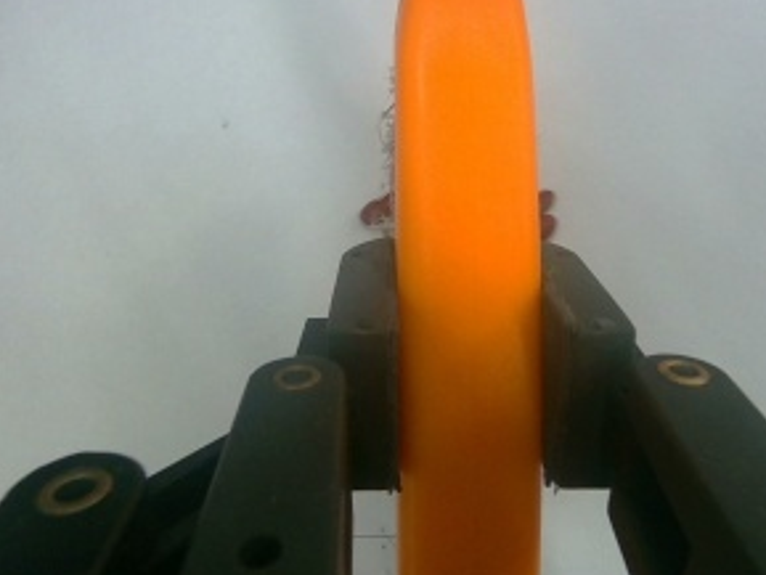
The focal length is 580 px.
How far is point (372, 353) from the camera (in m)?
0.077
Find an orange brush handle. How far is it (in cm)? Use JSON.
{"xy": [465, 162], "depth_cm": 7.8}
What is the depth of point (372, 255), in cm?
10.2
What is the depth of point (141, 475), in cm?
6.3
